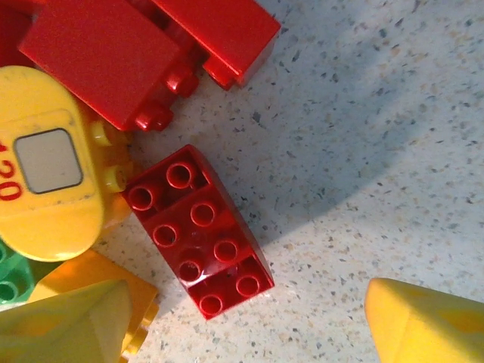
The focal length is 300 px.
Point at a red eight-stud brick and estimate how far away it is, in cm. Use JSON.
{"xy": [198, 231], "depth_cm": 10.9}
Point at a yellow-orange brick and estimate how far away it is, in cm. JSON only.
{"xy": [113, 272], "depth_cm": 12.7}
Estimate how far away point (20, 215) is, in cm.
9.6
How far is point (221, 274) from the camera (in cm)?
11.6
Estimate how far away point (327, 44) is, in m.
0.116
